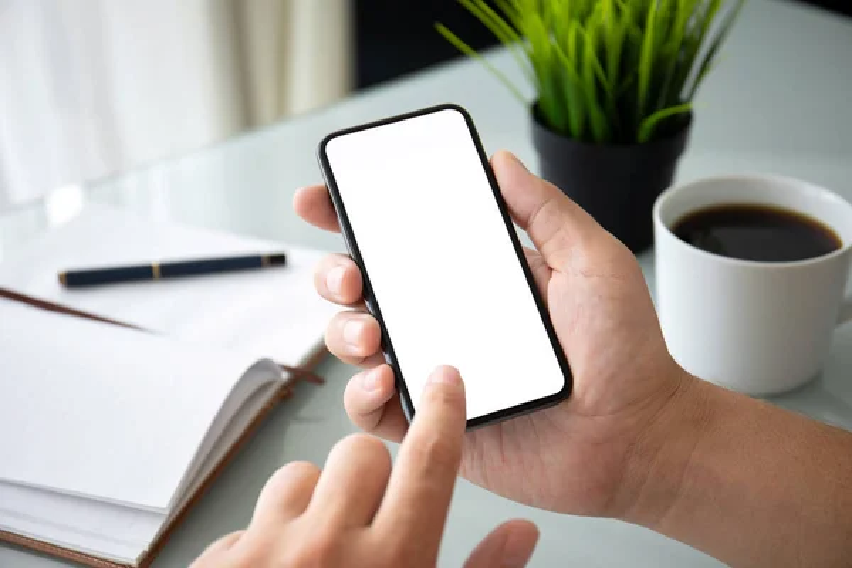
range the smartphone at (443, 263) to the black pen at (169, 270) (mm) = 198
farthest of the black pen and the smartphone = black pen
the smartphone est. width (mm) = 74
